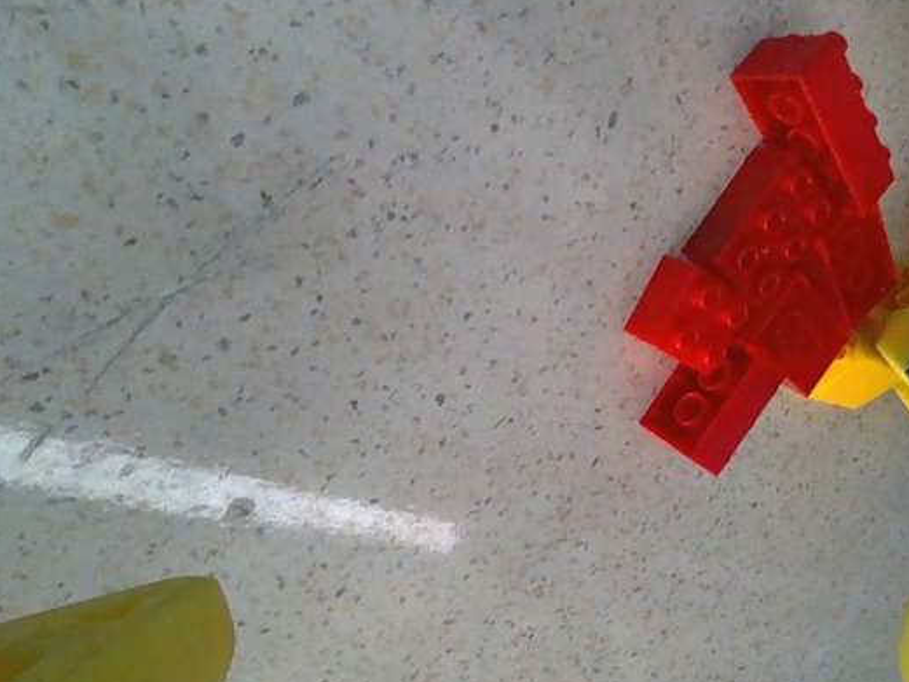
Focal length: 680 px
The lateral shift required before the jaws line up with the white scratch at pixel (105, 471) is 12 cm left.
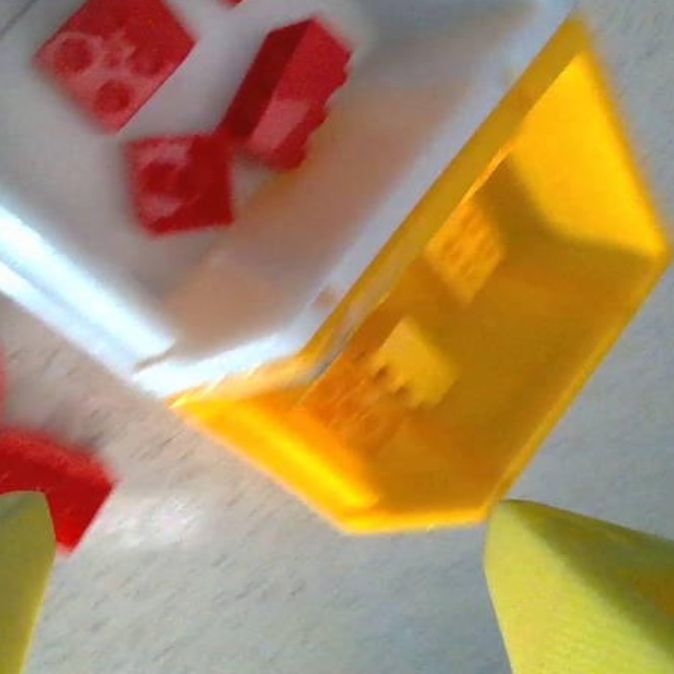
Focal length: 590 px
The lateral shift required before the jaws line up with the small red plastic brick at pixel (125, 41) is 4 cm left.
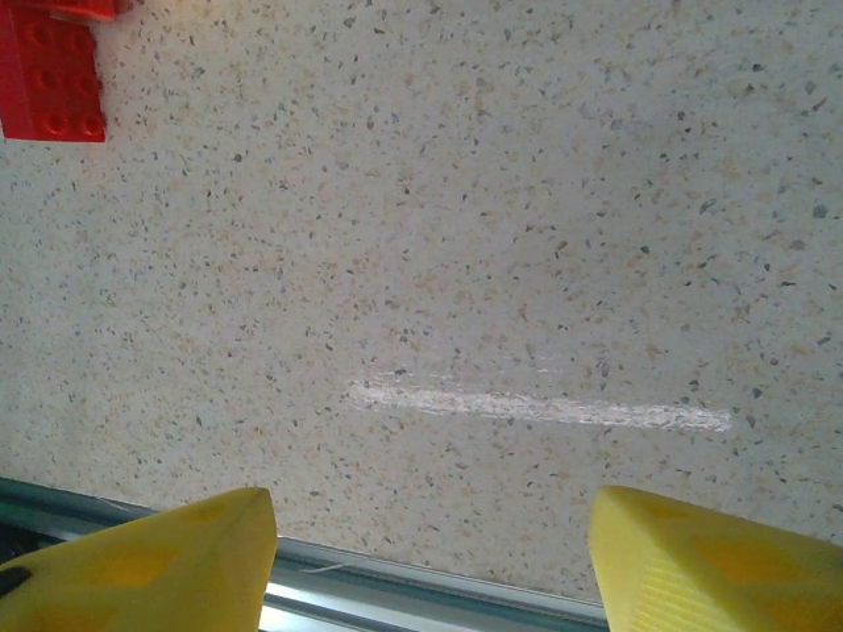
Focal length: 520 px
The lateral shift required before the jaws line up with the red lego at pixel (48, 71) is 15 cm left.
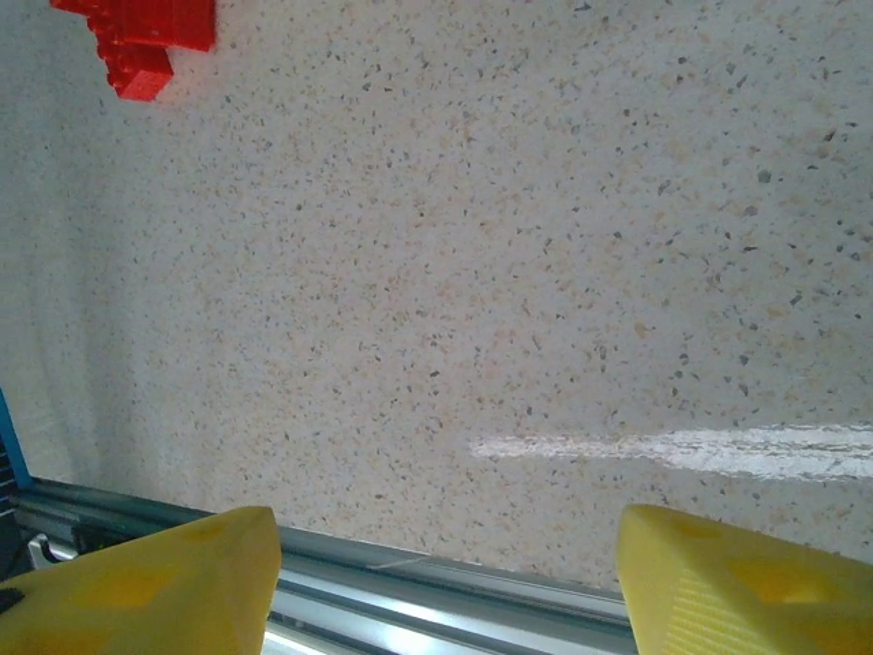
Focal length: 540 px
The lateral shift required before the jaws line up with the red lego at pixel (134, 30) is 16 cm left.
